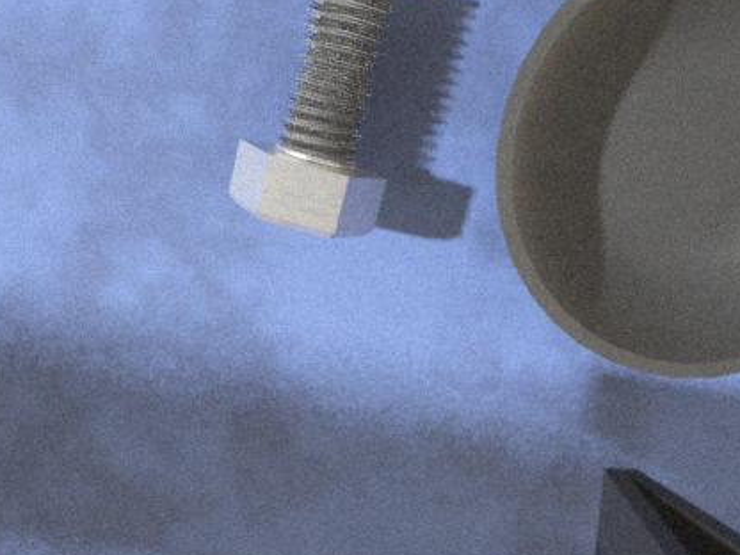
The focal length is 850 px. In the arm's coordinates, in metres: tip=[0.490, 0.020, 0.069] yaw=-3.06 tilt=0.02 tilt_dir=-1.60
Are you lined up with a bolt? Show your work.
Bolt: pixel (321, 127)
Where the gripper would land: (327, 304)
Gap right in the picture: about 0.000 m
Gap up in the picture: about 0.038 m
Picture right, in the arm's axes = (cos(yaw), sin(yaw)) = (cos(-3.06), sin(-3.06)) = (-0.997, -0.082)
Picture up, in the arm's axes = (-sin(yaw), cos(yaw)) = (0.082, -0.997)
Move = gap right * picture right + gap up * picture up = 0.000 * (-0.997, -0.082) + 0.038 * (0.082, -0.997) = (0.003, -0.038) m
Target = tip + move = (0.490, 0.020) + (0.003, -0.038) = (0.493, -0.018) m
Length of the move = sqrt(0.003^2 + (-0.038)^2) = 0.038 m
Lined up (within 0.02 m)? 0.038 >= 0.02, so no
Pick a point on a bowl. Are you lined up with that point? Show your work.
Bowl: pixel (719, 148)
Where the gripper would land: (327, 304)
Gap right in the picture: about 0.080 m
Gap up in the picture: about 0.035 m
Picture right, in the arm's axes = (cos(yaw), sin(yaw)) = (cos(-3.06), sin(-3.06)) = (-0.997, -0.082)
Picture up, in the arm's axes = (-sin(yaw), cos(yaw)) = (0.082, -0.997)
Move = gap right * picture right + gap up * picture up = 0.080 * (-0.997, -0.082) + 0.035 * (0.082, -0.997) = (-0.077, -0.041) m
Target = tip + move = (0.490, 0.020) + (-0.077, -0.041) = (0.413, -0.021) m
Length of the move = sqrt((-0.077)^2 + (-0.041)^2) = 0.087 m
Lined up (within 0.02 m)? 0.087 >= 0.02, so no
